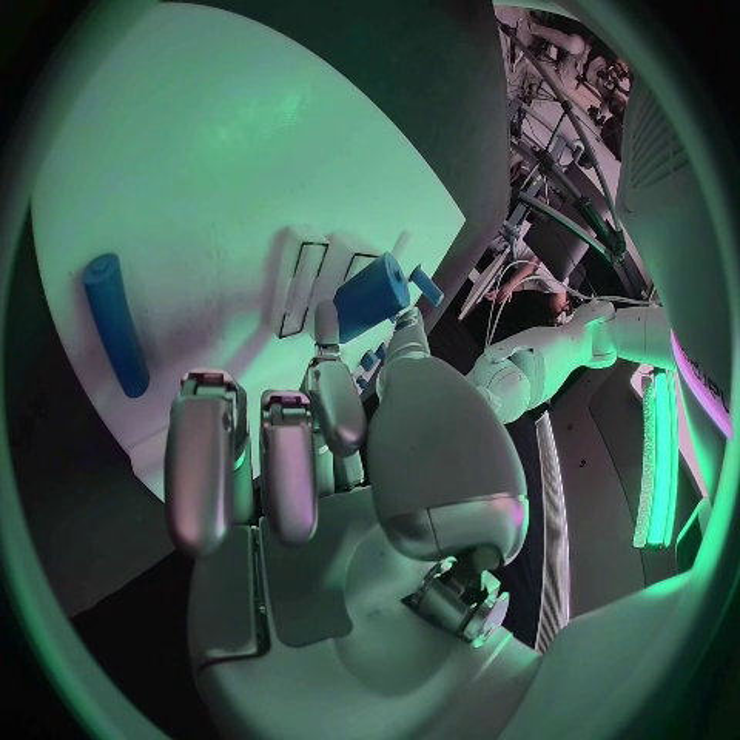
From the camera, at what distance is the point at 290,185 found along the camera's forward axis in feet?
0.256

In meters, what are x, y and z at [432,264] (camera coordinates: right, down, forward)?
(0.096, -0.119, 0.274)

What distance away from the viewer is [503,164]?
0.746 feet

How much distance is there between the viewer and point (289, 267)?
100 mm

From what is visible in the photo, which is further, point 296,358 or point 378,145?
point 296,358

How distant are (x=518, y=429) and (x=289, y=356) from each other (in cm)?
262.6

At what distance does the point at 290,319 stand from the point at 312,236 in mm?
44

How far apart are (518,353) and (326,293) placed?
34.0 cm

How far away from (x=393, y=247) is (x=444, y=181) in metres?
0.079

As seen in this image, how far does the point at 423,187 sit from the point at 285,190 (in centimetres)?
12.4

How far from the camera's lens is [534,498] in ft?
4.813

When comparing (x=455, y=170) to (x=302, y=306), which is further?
(x=455, y=170)

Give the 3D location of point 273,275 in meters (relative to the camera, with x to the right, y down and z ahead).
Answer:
(-0.050, -0.041, 0.104)

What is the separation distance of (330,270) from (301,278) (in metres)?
0.019

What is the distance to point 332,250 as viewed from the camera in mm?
108

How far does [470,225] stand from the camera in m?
0.307

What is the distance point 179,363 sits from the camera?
3.34 inches

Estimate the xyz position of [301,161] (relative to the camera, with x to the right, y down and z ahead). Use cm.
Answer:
(-2.9, -7.5, 7.3)

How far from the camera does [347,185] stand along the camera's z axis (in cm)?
10.0

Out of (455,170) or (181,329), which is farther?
(455,170)

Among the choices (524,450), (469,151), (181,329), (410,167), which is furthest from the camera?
(524,450)

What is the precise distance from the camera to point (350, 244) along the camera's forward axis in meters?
0.114

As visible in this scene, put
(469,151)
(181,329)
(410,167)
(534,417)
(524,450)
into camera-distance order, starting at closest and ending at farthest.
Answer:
1. (181,329)
2. (410,167)
3. (469,151)
4. (524,450)
5. (534,417)
